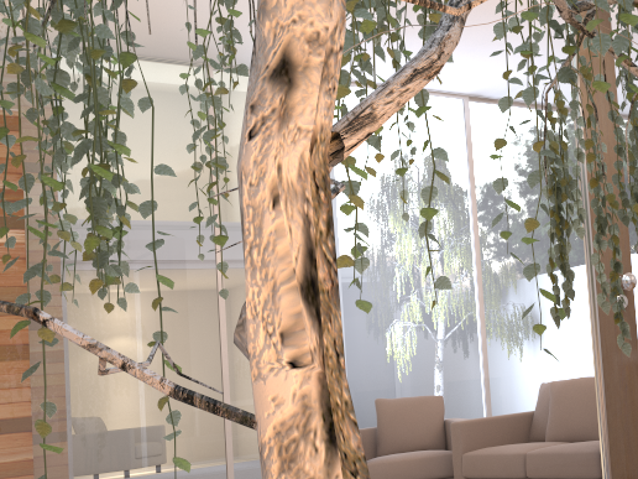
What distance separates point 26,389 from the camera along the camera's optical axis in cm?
319

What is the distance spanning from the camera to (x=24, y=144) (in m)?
3.29

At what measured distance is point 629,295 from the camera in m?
4.13

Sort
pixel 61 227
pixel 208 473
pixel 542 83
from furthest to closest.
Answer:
pixel 542 83
pixel 208 473
pixel 61 227

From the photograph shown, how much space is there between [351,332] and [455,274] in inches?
17.9

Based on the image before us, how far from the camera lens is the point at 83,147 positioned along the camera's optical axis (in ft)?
5.49

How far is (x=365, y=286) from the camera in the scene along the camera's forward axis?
3.65m

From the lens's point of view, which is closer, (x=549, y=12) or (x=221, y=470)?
(x=549, y=12)

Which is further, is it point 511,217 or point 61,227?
point 511,217

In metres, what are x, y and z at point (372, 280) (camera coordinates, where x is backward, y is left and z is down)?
(-3.66, -0.18, 0.14)

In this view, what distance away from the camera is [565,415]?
391cm

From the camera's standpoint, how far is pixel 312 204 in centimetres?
100

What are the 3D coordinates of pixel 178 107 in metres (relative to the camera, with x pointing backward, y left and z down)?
(-3.49, 0.40, -0.40)

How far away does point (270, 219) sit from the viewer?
992 mm

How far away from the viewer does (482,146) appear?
155 inches

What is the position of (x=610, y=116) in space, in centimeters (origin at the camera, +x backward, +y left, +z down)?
(-185, -50, -23)

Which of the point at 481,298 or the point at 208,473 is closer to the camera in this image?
the point at 208,473

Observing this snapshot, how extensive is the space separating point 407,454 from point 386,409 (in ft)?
0.58

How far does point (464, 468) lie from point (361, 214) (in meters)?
0.96

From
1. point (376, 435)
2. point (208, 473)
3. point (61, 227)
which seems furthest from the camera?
point (376, 435)

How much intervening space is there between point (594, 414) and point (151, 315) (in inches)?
66.3

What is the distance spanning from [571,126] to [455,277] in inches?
33.4

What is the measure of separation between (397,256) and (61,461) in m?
1.19
